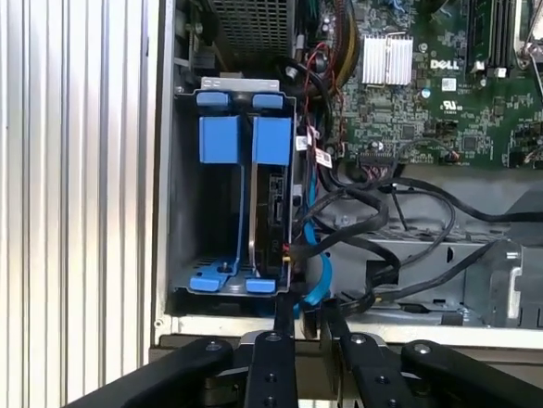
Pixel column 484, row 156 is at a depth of 0.340 m.
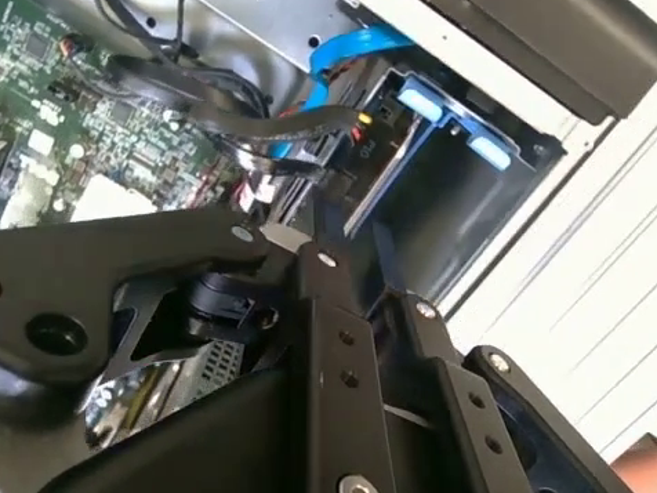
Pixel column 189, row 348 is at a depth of 0.105 m.
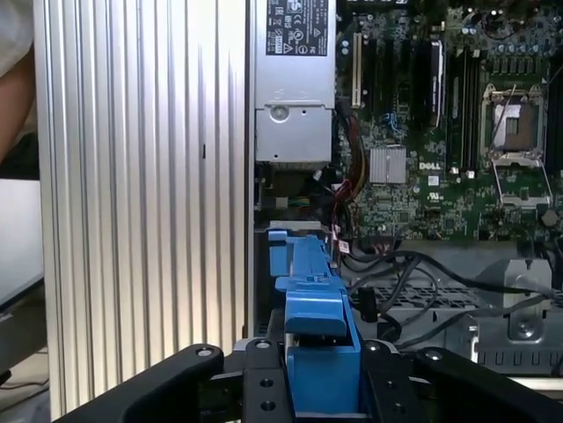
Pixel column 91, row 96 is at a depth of 0.445 m.
